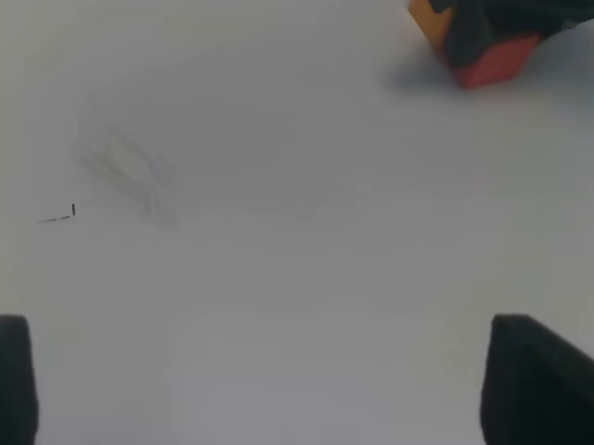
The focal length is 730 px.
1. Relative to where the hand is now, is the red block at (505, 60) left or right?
right
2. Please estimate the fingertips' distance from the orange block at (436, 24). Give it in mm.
roughly 375mm
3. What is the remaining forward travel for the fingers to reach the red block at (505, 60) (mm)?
roughly 324mm
